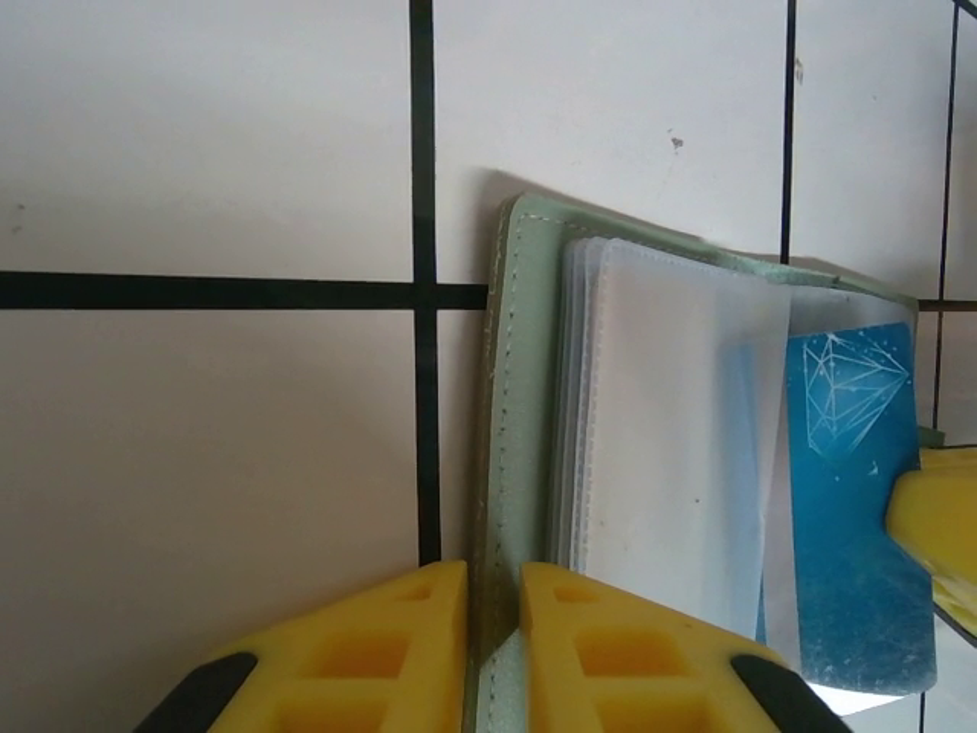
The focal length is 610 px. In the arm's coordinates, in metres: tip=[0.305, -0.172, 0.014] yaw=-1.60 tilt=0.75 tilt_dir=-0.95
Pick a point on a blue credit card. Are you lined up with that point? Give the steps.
Blue credit card: at (849, 518)
Where the gripper would land if it went straight down: (489, 587)
Offset right in the picture: about 0.089 m
Offset up in the picture: about 0.000 m
Picture right, in the arm's axes = (cos(yaw), sin(yaw)) = (cos(-1.60), sin(-1.60)) = (-0.029, -1.000)
Picture up, in the arm's axes = (-sin(yaw), cos(yaw)) = (1.000, -0.029)
Move = offset right * picture right + offset up * picture up = 0.089 * (-0.029, -1.000) + 0.000 * (1.000, -0.029) = (-0.003, -0.089) m
Target = tip + move = (0.305, -0.172) + (-0.003, -0.089) = (0.302, -0.261) m
Length of the move = sqrt((-0.003)^2 + (-0.089)^2) = 0.089 m
Lined up (within 0.02 m)? 0.089 >= 0.02, so no
